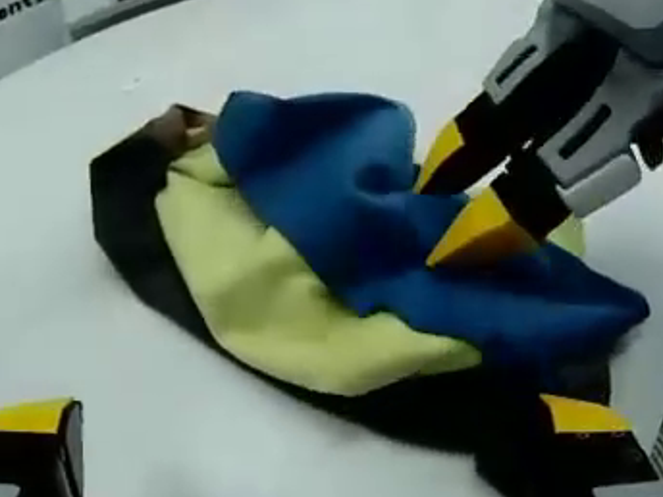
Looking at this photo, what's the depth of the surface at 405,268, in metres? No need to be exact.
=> 0.17 metres
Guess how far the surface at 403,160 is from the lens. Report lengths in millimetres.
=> 207 millimetres
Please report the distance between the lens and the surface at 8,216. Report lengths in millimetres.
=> 265 millimetres
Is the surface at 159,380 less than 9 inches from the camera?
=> yes
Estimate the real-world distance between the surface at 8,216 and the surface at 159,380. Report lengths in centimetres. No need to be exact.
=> 23 centimetres
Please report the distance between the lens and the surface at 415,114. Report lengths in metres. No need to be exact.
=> 0.32 metres
